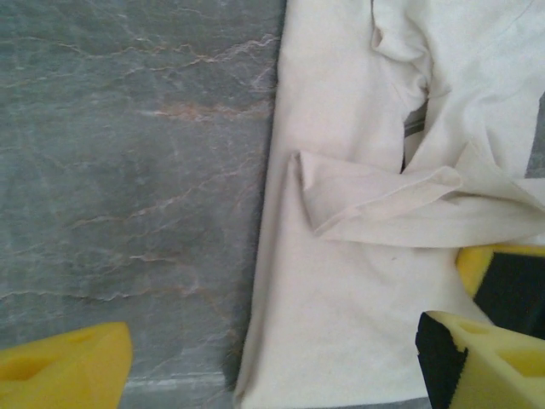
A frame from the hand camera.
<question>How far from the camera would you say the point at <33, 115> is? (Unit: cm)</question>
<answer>About 16.0 cm from the camera.</answer>
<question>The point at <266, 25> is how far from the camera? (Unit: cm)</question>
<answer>Somewhere near 20.1 cm.</answer>
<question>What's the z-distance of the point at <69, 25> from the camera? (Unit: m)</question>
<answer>It's roughly 0.163 m from the lens.</answer>
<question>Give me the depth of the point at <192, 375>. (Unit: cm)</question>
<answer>20.1 cm.</answer>
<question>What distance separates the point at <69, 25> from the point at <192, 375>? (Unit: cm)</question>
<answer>Close to 20.1 cm.</answer>
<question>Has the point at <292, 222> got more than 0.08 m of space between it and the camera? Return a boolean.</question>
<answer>true</answer>
